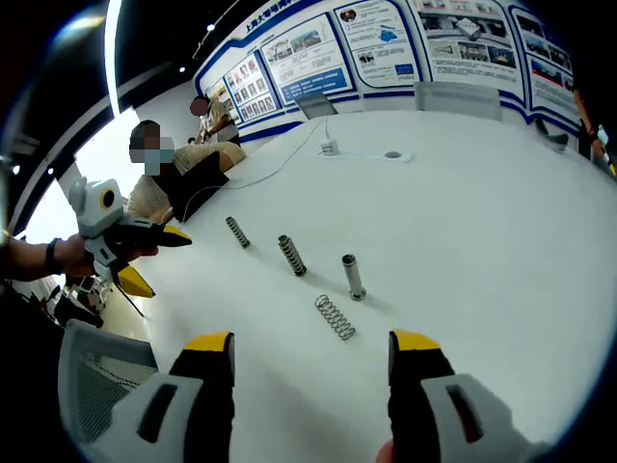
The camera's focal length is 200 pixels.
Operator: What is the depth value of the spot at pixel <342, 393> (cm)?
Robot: Close to 13.1 centimetres.
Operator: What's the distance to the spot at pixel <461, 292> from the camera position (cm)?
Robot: The camera is 15.6 centimetres from the spot at pixel <461, 292>.
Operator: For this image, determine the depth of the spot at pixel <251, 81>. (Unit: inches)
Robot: 91.8 inches from the camera.
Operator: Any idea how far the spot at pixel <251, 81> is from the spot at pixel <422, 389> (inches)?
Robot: Looks like 138.5 inches.
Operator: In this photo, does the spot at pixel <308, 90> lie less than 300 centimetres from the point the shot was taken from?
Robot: Yes
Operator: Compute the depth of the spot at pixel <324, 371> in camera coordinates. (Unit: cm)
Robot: 15.0 centimetres from the camera.
